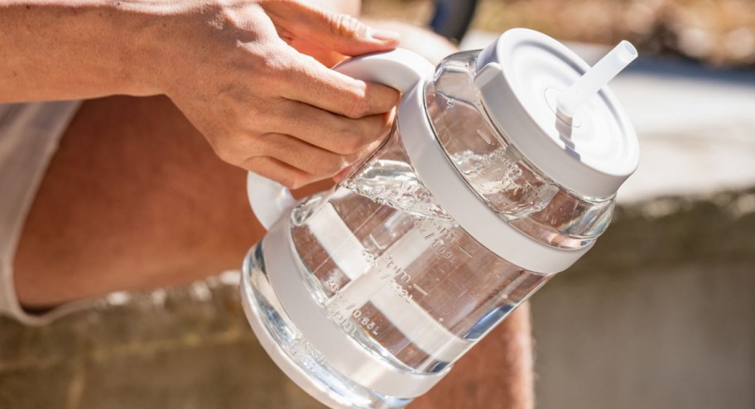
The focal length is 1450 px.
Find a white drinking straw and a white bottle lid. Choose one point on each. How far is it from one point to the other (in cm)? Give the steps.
White drinking straw: pixel (596, 78), depth ≈ 76.3 cm
White bottle lid: pixel (537, 117), depth ≈ 74.3 cm
Gap in the image plane ≈ 4.0 cm
Depth gap = 76.3 − 74.3 = 2.0 cm
Distance = √(gap in the image plane² + depth gap²) = √(4.0² + 2.0²) = 4.5 cm
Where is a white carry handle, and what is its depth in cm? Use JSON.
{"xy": [356, 68], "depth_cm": 81.3}
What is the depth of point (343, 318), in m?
0.82
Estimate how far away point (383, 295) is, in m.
0.82
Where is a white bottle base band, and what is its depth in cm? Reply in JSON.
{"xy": [329, 329], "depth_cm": 81.2}
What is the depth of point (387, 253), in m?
0.81
